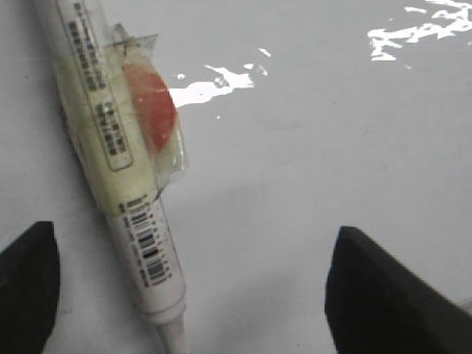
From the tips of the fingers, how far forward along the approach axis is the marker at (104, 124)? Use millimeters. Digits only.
18
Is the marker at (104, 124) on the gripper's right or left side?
left
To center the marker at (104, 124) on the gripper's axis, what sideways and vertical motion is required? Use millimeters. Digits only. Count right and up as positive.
(-22, 26)
